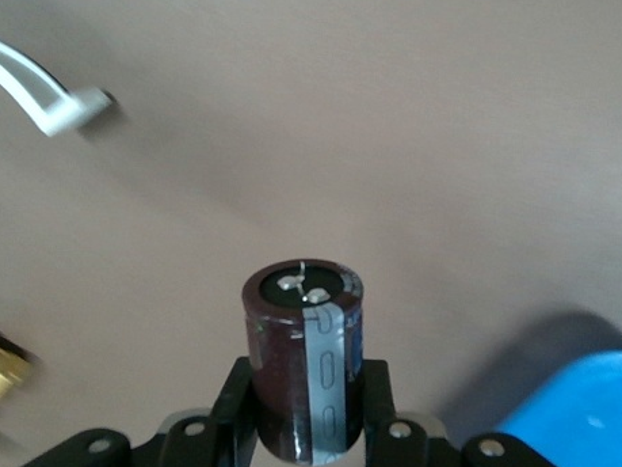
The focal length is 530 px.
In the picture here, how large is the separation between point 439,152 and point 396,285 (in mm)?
73

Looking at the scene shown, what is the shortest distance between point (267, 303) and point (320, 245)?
5.68 inches

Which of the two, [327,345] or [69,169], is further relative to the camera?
[69,169]

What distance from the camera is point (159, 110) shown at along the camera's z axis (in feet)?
0.862

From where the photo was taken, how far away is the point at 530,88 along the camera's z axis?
0.786ft

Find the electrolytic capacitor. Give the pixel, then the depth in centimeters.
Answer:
(306,352), 12.8 centimeters

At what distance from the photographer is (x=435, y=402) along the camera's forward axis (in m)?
0.296

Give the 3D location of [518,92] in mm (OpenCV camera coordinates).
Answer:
(99, -67, 241)

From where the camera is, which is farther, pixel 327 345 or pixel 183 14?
pixel 183 14

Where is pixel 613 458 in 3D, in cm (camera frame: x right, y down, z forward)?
(17.2, 12.7, 29.2)

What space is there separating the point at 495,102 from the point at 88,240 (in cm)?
22.2

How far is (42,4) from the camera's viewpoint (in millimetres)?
253

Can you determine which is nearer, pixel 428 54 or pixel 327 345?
pixel 327 345

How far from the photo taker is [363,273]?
277mm

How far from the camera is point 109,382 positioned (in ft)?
1.030

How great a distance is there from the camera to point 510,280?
0.883ft

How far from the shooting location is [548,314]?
273mm

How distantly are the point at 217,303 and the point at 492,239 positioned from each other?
150mm
